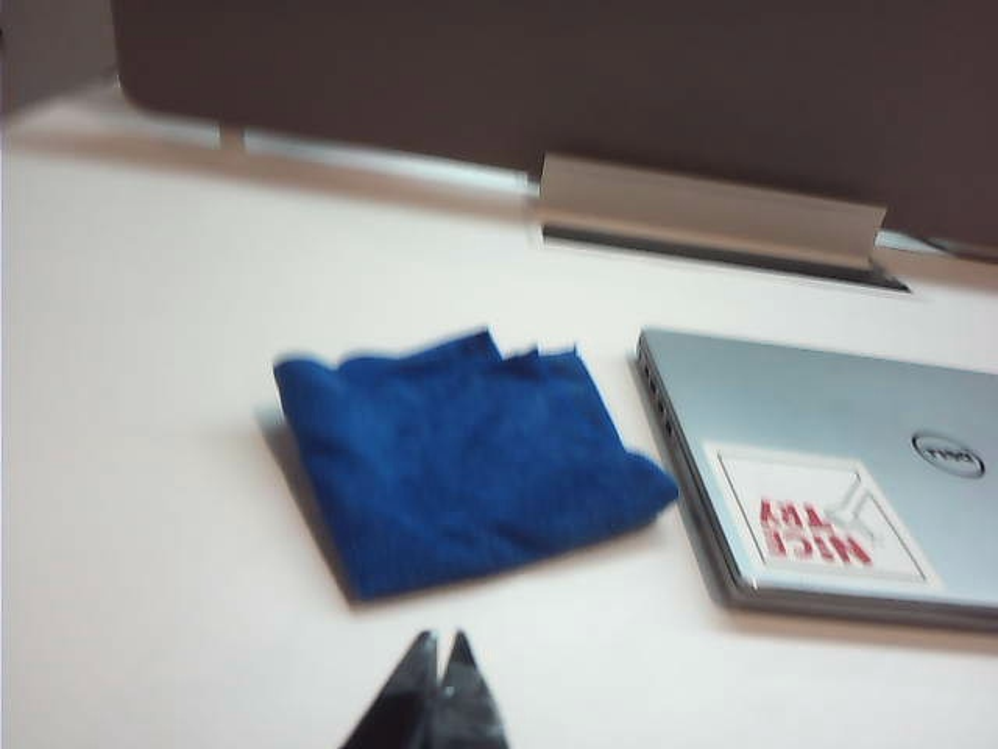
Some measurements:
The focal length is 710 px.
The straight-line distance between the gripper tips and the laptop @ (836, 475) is 13.3 inches.
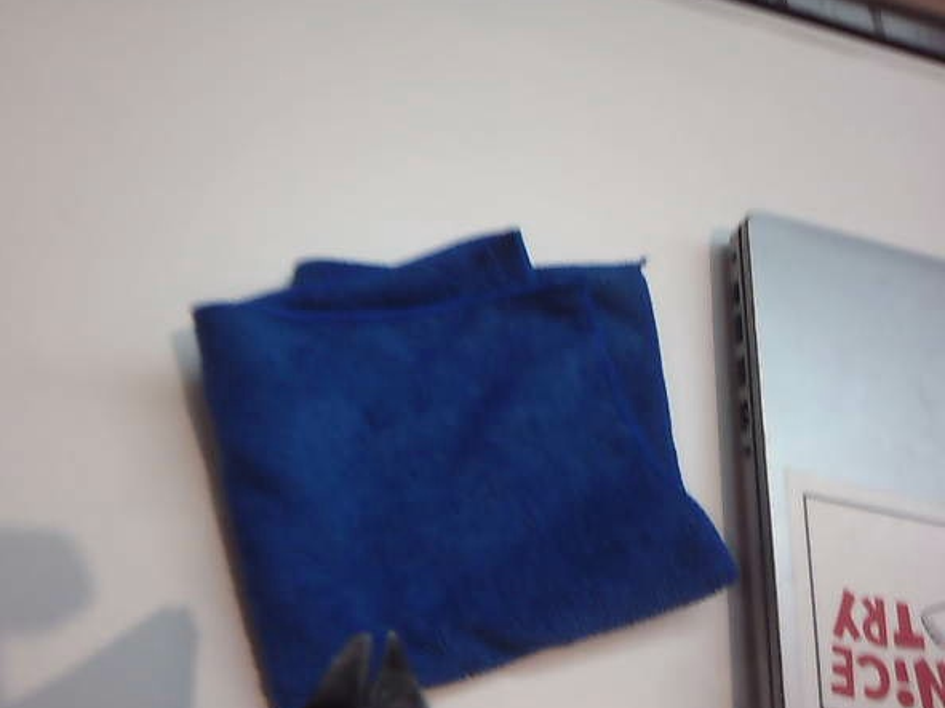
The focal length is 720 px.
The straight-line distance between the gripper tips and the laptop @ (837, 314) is 11.8 inches.
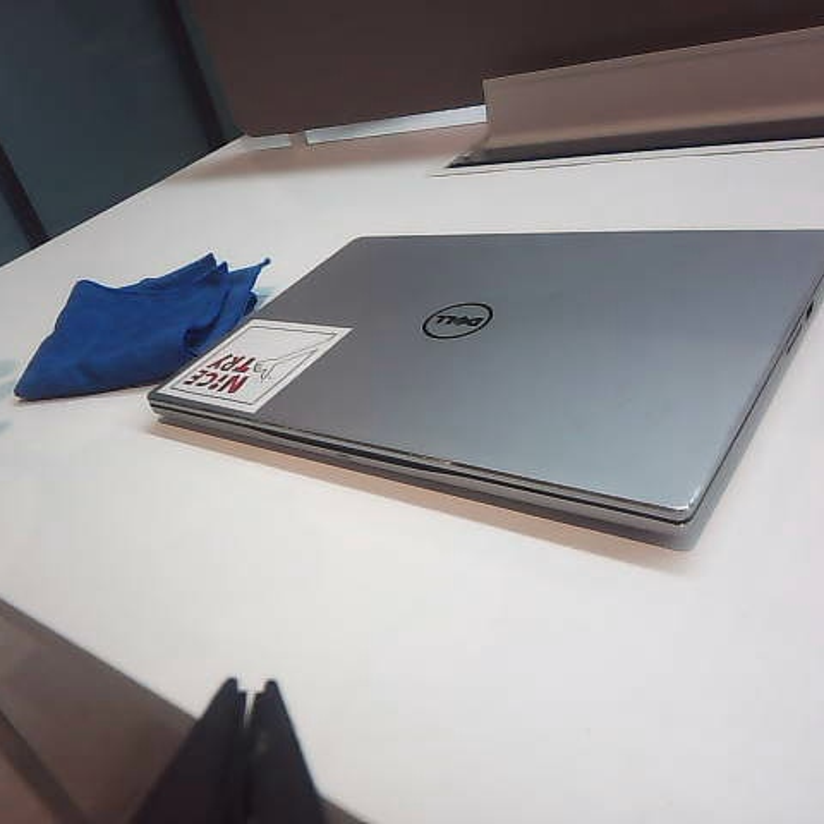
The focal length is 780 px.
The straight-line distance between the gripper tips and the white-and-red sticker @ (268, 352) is 15.5 inches.
